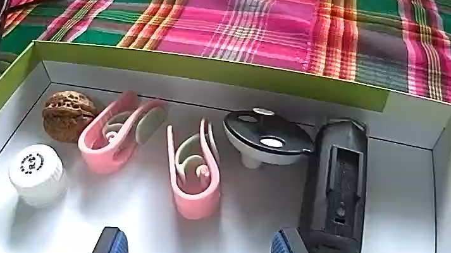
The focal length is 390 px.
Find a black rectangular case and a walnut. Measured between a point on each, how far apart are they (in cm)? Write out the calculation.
Black rectangular case: pixel (335, 191), depth ≈ 15.3 cm
Walnut: pixel (67, 115), depth ≈ 19.4 cm
Offset in the image plane ≈ 12.8 cm
Depth offset = 19.4 - 15.3 = 4.1 cm
Distance = √(offset in the image plane² + depth offset²) = √(12.8² + 4.1²) = 13.4 cm
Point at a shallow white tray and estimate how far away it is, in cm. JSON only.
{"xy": [449, 197], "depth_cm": 15.0}
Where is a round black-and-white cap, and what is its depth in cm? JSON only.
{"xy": [265, 139], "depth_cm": 17.0}
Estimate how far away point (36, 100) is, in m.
0.232
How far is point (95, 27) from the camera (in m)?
0.280
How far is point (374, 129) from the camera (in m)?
0.184
